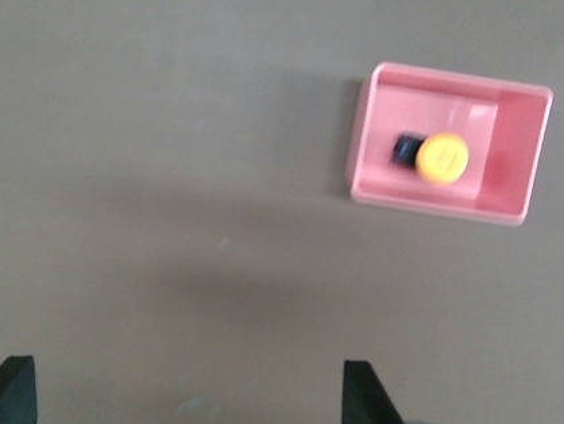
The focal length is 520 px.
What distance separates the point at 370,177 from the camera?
1.641 ft

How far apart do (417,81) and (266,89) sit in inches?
5.22

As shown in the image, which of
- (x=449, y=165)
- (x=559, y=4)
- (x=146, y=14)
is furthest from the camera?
(x=559, y=4)

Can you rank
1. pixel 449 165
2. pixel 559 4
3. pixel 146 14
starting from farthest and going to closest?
pixel 559 4
pixel 146 14
pixel 449 165

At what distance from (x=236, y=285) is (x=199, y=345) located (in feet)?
0.23

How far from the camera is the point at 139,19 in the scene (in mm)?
457

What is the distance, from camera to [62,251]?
490mm

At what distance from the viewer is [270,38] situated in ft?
1.54

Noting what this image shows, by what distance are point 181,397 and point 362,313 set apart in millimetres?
199

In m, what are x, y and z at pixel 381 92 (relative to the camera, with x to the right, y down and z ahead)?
(0.090, -0.110, 0.486)

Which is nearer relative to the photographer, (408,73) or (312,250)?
(408,73)

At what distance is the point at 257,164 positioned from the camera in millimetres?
490

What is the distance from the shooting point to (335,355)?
53.2 centimetres

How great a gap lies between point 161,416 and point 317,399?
0.16 m

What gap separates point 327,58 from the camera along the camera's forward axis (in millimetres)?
478

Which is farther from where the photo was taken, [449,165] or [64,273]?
[64,273]

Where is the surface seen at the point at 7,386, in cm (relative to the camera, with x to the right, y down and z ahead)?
(-6.9, 4.4, 12.6)

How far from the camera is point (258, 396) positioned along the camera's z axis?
53.4 cm

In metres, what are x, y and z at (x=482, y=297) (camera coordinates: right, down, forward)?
(0.193, 0.082, 0.533)

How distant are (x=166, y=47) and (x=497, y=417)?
48.8 cm

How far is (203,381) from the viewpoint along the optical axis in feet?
1.73

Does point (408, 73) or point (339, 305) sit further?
point (339, 305)

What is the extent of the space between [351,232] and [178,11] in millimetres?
262
